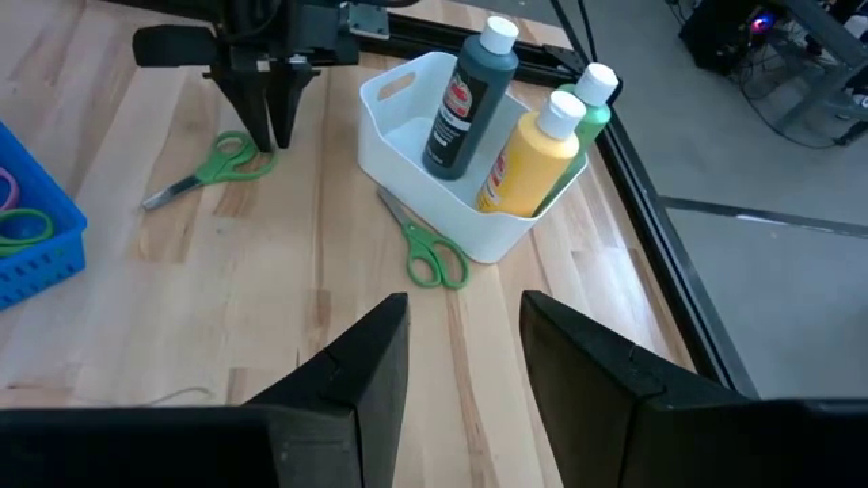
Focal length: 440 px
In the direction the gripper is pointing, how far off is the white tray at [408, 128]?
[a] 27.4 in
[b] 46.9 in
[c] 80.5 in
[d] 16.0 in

d

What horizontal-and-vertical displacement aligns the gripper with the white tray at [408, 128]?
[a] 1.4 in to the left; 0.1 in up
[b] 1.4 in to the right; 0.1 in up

a

